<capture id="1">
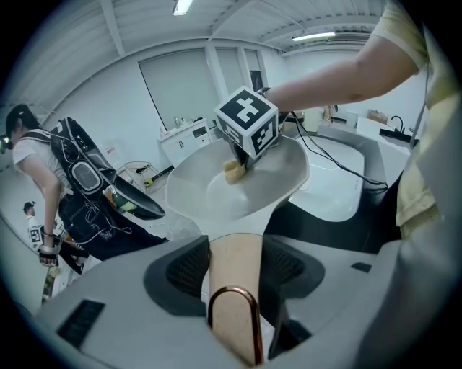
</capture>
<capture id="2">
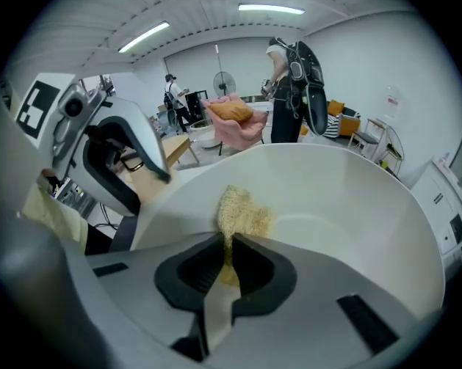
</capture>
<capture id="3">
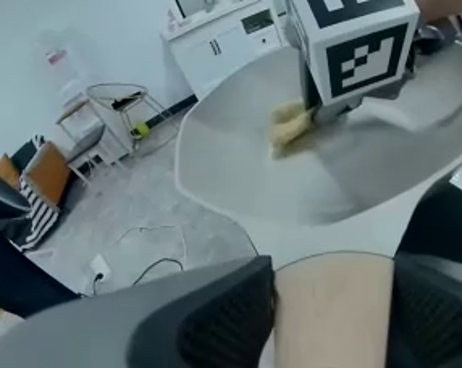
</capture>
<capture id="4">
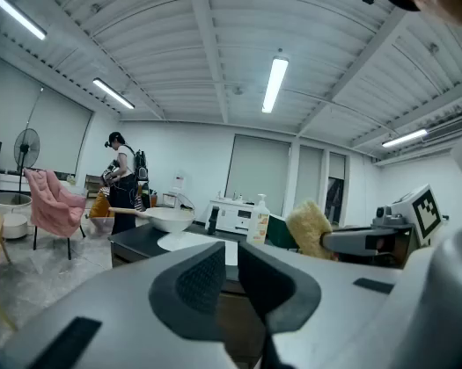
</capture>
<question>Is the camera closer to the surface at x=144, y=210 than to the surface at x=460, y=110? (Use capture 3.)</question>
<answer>No</answer>
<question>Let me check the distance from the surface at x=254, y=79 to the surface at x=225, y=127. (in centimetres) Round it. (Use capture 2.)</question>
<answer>322 cm</answer>
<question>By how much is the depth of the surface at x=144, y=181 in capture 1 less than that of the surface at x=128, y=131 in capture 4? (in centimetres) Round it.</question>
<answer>151 cm</answer>
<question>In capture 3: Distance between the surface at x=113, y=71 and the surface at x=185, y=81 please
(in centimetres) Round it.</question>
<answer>73 cm</answer>
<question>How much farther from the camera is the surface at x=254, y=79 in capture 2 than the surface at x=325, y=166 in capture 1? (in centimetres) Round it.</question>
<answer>242 cm</answer>
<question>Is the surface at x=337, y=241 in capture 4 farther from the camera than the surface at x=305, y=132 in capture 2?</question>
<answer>No</answer>
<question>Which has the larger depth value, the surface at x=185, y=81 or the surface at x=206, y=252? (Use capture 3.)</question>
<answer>The surface at x=185, y=81</answer>
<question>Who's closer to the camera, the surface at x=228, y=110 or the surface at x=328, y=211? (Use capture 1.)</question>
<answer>The surface at x=228, y=110</answer>
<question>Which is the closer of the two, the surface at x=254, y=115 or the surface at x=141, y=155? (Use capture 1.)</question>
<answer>The surface at x=254, y=115</answer>
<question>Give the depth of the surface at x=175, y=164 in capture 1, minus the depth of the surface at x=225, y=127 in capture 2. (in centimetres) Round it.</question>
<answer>81 cm</answer>
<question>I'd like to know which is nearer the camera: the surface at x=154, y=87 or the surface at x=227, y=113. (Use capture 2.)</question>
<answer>The surface at x=227, y=113</answer>
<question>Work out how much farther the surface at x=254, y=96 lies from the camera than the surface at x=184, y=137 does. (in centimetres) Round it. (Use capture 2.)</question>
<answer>174 cm</answer>
